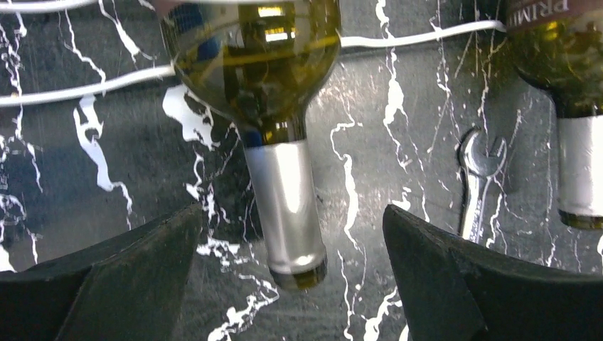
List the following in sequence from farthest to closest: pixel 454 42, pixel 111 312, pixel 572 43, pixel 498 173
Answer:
pixel 498 173, pixel 454 42, pixel 572 43, pixel 111 312

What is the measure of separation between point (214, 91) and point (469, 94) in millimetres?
176

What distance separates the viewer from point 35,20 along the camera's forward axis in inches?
5.94

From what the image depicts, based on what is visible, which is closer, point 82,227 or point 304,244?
point 304,244

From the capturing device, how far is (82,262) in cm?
7.6

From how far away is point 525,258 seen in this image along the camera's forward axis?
0.788 ft

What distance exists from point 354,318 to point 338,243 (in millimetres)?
59

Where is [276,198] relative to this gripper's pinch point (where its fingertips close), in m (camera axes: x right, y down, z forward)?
(-0.006, -0.007, -0.017)

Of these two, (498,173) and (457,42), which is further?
(498,173)

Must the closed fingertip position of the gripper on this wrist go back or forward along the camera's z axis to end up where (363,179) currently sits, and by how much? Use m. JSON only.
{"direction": "forward", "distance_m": 0.052}

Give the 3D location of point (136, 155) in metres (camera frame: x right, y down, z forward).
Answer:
(-0.089, -0.010, 0.170)

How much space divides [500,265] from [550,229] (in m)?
0.226

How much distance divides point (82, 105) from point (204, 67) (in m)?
0.092

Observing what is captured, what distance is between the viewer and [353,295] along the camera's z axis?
0.212m

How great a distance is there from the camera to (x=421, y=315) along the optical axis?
10.5cm

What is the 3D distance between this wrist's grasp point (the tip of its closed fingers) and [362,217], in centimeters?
7.3

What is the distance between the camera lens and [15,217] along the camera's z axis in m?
0.162

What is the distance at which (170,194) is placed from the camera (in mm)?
177

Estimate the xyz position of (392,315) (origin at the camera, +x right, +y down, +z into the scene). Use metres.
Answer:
(0.070, 0.103, 0.222)

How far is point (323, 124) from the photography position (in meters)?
0.190

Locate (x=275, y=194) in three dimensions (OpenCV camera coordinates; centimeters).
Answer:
(-0.9, 0.9, 13.2)

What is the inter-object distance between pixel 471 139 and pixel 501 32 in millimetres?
76

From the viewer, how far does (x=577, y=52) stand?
15.6 centimetres

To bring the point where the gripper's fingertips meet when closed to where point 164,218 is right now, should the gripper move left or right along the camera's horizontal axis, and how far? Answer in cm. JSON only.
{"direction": "left", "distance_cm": 4.9}

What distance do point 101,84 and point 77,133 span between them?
1.15 inches

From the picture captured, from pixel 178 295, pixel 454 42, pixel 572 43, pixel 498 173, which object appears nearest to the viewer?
pixel 178 295

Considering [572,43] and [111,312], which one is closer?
[111,312]
